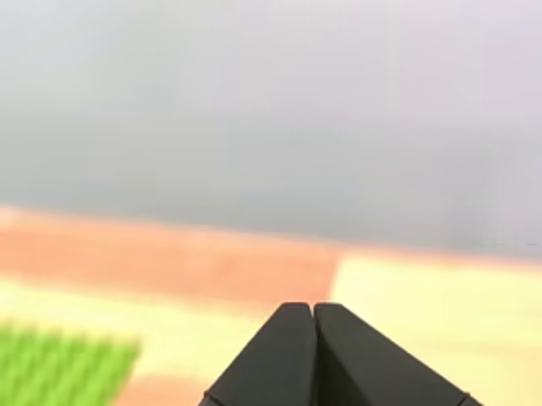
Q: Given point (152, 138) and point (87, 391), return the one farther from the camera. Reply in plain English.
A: Looks like point (152, 138).
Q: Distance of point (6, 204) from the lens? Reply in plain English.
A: Close to 116.1 cm.
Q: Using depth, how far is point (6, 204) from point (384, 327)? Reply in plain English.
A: I'd say 86.1 cm.
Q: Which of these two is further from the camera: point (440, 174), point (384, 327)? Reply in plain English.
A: Looks like point (440, 174).
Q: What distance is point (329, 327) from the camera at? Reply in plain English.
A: It's roughly 9.5 cm from the lens.
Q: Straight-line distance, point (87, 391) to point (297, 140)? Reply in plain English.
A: Looks like 67.6 cm.
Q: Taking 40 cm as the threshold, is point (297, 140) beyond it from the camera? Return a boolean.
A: true
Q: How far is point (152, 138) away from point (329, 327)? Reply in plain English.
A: Close to 100.0 cm.
